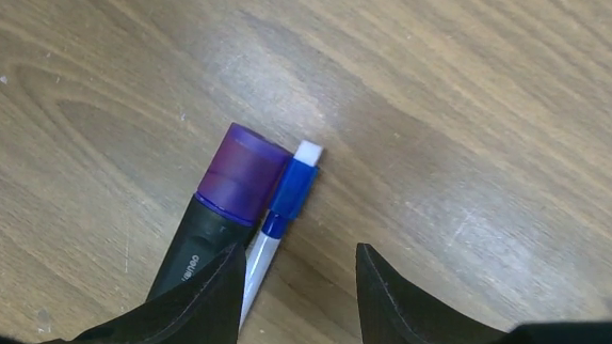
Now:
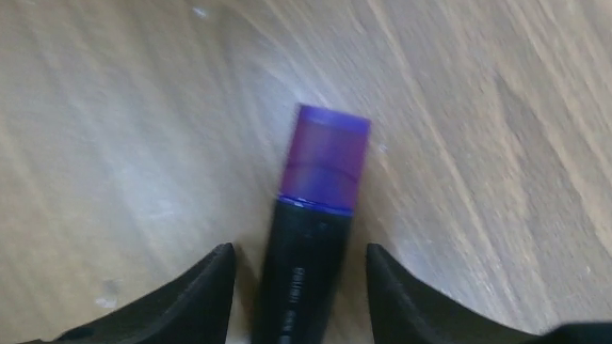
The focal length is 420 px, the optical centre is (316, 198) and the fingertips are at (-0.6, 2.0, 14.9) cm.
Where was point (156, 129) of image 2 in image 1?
[15, 183]
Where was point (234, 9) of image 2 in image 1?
[24, 64]
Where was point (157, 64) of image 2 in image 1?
out of view
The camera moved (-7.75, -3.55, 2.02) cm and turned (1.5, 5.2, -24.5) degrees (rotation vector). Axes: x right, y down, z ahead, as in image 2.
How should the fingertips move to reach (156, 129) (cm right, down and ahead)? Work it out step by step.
Match in image 1: (15, 183)
Lens distortion: small
Without the rotation = (15, 183) rotated by (-1.5, -5.2, 24.5) degrees = (-10, 53)
Disparity in x = -10 - 156 = -166 px
Pixels from centre = -10 - 316 = -326 px
Depth = (focal length * move right - pixels from centre * move ahead) / disparity = (420 * (-7.75) - (-326) * 2.02) / (-166) = (-3255 - (-658.52)) / (-166) = -2596.48 / (-166) = 15.6 cm
Right of the camera = (x - centre x) * depth / focal length = (156 - 316) * 15.6 / 420 = -5.9 cm
Down from the camera = (y - centre y) * depth / focal length = (129 - 198) * 15.6 / 420 = -2.6 cm
From the fingertips = (right, down, depth) - fingertips = (-5.9, -2.6, 15.6) - (-0.6, 2.0, 14.9) = (-5.3, -4.6, 0.7) cm
Between the fingers? no
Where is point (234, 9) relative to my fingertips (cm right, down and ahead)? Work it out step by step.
Match in image 1: (24, 64)
Lens distortion: small
Without the rotation = (24, 64) rotated by (-1.5, -5.2, 24.5) degrees = (55, -55)
Disparity in x = 55 - 234 = -179 px
Pixels from centre = 55 - 316 = -261 px
Depth = (focal length * move right - pixels from centre * move ahead) / disparity = (420 * (-7.75) - (-261) * 2.02) / (-179) = (-3255 - (-527.22)) / (-179) = -2727.78 / (-179) = 15.2 cm
Right of the camera = (x - centre x) * depth / focal length = (234 - 316) * 15.2 / 420 = -3.0 cm
Down from the camera = (y - centre y) * depth / focal length = (9 - 198) * 15.2 / 420 = -6.8 cm
From the fingertips = (right, down, depth) - fingertips = (-3.0, -6.8, 15.2) - (-0.6, 2.0, 14.9) = (-2.4, -8.8, 0.3) cm
Between the fingers? no
